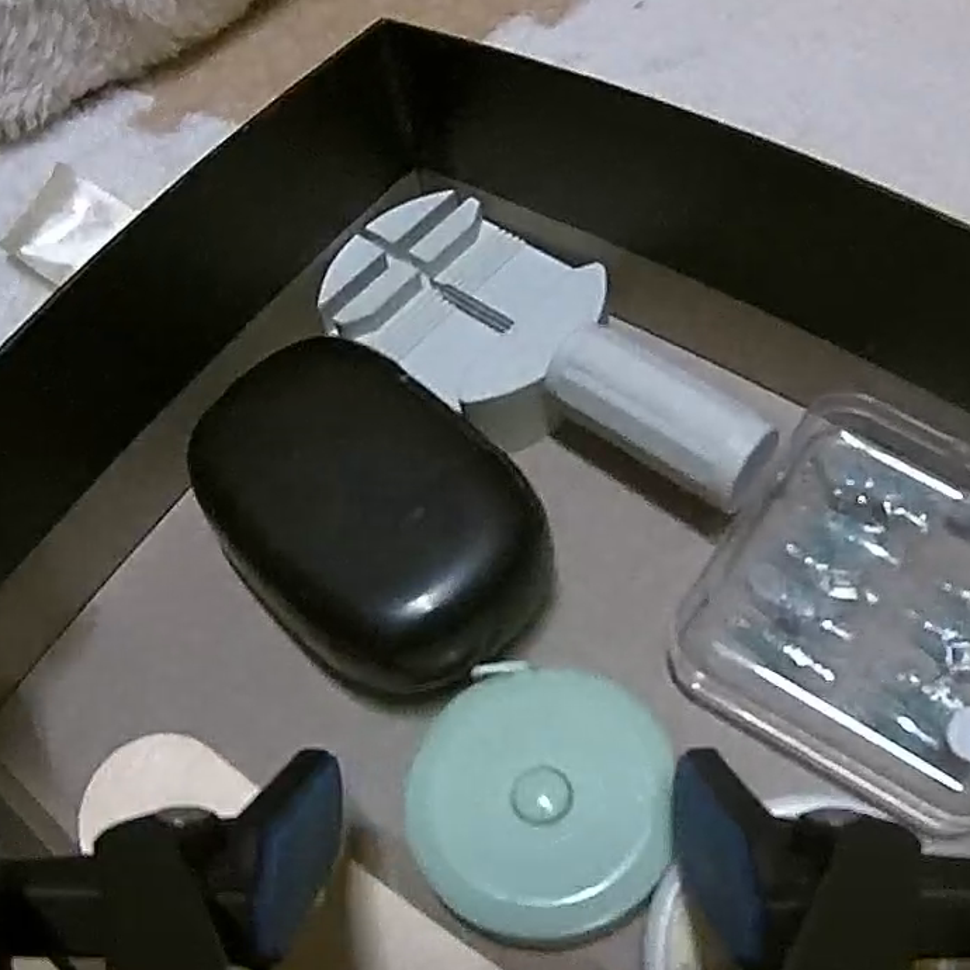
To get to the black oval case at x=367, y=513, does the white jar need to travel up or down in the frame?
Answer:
up
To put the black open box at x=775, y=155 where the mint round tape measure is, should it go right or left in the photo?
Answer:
left
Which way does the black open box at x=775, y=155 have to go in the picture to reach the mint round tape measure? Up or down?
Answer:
down
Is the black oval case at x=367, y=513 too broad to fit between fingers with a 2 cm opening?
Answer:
Yes.
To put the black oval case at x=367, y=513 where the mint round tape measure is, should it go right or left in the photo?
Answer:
right
